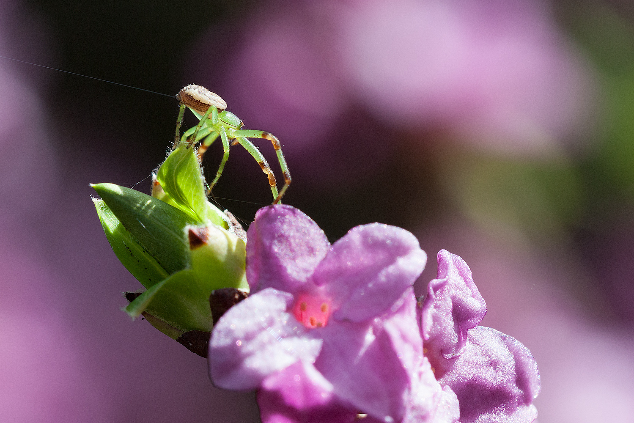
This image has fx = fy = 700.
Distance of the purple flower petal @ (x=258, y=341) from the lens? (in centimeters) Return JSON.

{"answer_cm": 5.0}

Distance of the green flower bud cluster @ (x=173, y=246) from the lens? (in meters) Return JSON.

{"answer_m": 0.060}

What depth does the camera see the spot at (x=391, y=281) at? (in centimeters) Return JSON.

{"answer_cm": 5.3}

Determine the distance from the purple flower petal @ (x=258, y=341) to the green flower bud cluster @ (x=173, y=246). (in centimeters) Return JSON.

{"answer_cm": 1.4}

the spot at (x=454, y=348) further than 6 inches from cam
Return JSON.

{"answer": false}

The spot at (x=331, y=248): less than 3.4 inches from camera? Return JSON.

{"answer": true}

